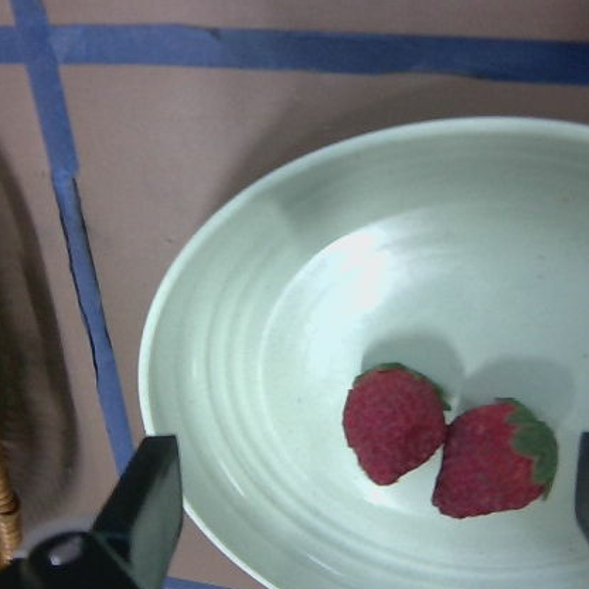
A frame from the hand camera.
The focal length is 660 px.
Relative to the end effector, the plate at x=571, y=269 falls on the right.
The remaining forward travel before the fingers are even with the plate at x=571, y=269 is 2cm.
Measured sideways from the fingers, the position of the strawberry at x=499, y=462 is 3cm right.
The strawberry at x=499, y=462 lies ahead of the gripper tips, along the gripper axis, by 2cm.
